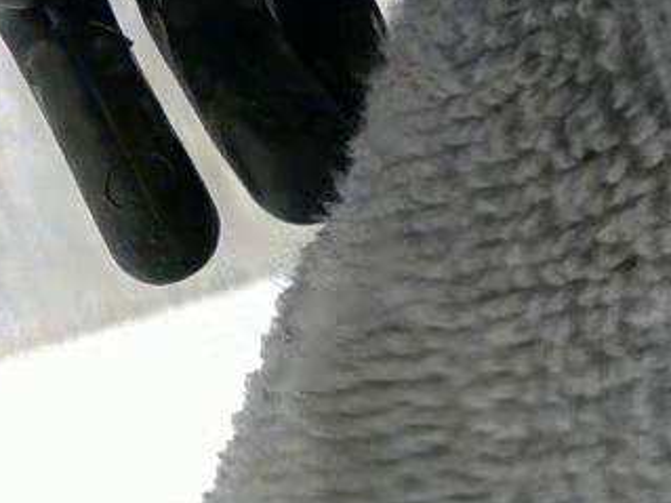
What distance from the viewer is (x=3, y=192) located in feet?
1.94

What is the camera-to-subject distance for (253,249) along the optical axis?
26.92 inches

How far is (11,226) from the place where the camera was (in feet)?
1.96

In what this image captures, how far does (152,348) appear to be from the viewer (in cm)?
61.3

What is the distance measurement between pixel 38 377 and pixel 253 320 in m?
0.15

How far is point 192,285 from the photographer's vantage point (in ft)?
2.19

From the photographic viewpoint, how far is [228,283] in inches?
26.71

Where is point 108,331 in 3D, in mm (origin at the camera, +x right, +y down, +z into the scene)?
(-171, 61, 643)

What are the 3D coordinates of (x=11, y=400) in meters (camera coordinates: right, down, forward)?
(-0.215, 0.100, 0.567)

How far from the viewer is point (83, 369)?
596 mm

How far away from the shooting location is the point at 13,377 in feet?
1.96

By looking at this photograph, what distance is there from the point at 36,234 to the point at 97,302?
0.07 meters
